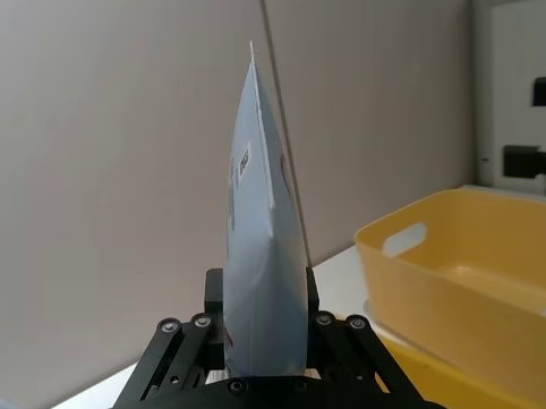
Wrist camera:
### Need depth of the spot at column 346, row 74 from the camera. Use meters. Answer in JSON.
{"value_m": 0.733}

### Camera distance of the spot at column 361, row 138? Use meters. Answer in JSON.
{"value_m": 0.796}

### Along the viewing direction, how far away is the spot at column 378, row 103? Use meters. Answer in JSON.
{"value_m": 0.800}

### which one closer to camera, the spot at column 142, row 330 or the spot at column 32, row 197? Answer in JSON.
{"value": "spot at column 32, row 197"}

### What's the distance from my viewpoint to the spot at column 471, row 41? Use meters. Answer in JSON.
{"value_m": 0.930}

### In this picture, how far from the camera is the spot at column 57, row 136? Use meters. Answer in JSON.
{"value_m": 0.455}

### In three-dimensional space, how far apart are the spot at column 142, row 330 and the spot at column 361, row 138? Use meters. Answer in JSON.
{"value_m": 0.486}

